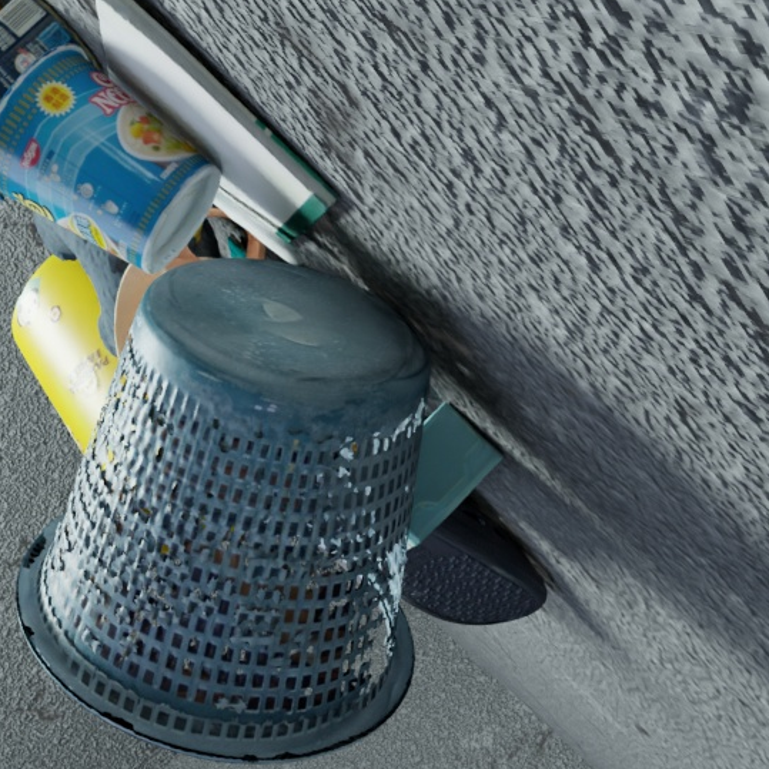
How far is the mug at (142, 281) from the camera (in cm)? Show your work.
Opposite edges: (116, 345), (265, 245)
Actual span ≈ 11.3 cm
Apparent span = √((265 − 116)² + (345 − 245)²) = 179 px
Focal length ≈ 1310 px
Depth = focal length × actual span / apparent span = 1310 × 11.3 / 179 = 82.7 cm
